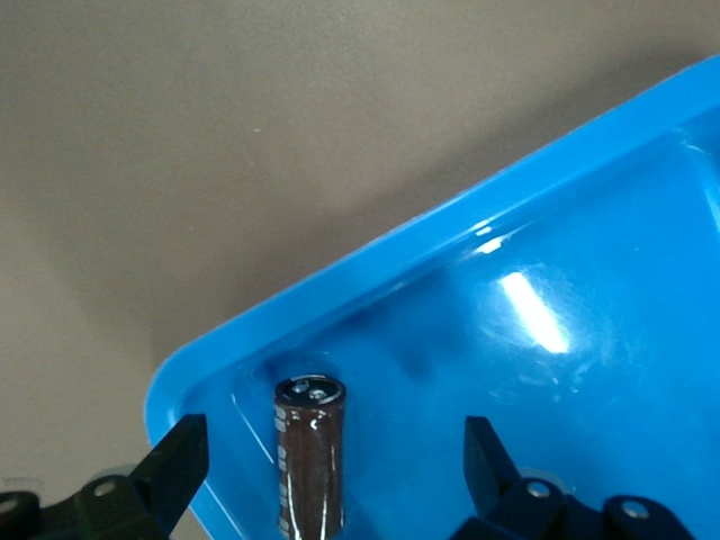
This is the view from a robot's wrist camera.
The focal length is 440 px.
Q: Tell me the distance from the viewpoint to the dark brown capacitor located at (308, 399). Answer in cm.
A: 16.7 centimeters
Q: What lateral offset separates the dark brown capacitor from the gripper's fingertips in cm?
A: Left: 1.1 centimeters
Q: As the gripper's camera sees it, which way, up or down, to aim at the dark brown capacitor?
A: Up
